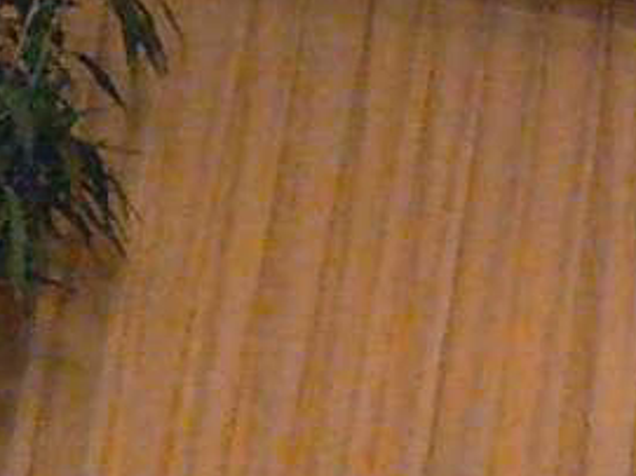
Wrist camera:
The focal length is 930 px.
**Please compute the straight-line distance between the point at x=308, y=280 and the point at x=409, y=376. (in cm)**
about 39.0cm

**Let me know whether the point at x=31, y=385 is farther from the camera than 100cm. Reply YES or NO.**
YES

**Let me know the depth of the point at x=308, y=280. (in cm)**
about 263.9cm

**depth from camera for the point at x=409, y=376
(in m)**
about 2.561m

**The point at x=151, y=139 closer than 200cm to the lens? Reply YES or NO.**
NO

